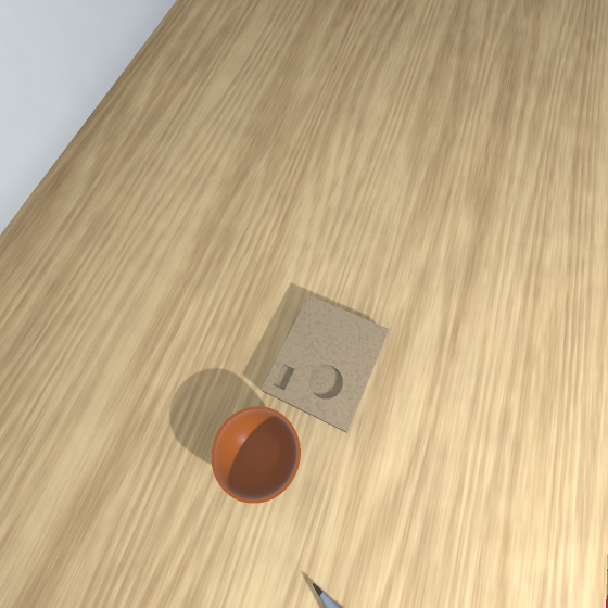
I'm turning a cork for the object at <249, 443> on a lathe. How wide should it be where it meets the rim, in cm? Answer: about 7.5 cm
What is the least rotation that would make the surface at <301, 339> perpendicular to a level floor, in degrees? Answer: about 90 degrees
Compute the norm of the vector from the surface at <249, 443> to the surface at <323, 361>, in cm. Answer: about 11.1 cm
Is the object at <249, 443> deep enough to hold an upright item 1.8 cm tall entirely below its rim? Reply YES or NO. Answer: YES
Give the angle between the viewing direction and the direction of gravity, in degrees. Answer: about 21 degrees
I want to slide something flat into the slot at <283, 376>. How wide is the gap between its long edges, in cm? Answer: about 1.3 cm
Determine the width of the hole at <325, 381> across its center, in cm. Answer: about 3.5 cm
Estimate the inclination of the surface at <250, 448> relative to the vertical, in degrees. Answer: about 90 degrees
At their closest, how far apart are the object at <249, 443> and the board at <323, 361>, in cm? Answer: about 1.6 cm
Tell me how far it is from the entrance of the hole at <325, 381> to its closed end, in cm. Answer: about 0.6 cm
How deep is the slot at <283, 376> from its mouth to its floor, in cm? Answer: about 0.5 cm
